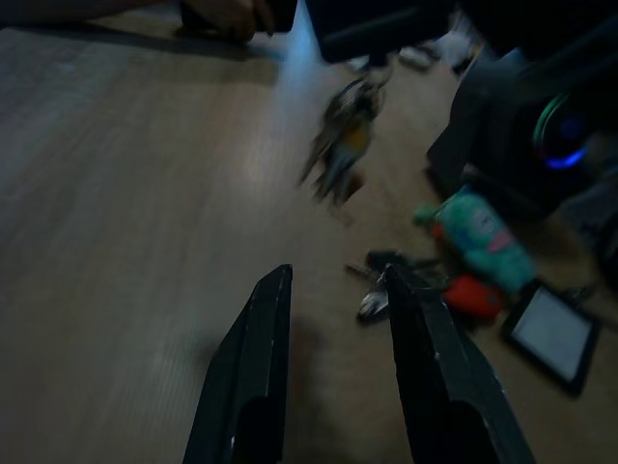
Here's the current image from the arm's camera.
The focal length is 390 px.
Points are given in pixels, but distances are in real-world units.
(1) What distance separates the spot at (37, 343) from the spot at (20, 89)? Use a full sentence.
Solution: The 3D distance between the spot at (37, 343) and the spot at (20, 89) comes to 29.1 cm.
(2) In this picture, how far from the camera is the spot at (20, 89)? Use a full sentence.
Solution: The spot at (20, 89) has a depth from the camera of 37.3 cm.
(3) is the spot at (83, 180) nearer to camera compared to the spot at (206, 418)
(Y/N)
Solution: N
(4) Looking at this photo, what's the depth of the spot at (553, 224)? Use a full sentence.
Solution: The spot at (553, 224) sits 47.2 cm from the camera.
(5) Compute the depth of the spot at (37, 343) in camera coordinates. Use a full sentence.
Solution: In this image, the depth of the spot at (37, 343) is roughly 21.3 cm.
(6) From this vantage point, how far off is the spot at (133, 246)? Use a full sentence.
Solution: From the viewpoint of this photo, the spot at (133, 246) is 27.9 cm away.
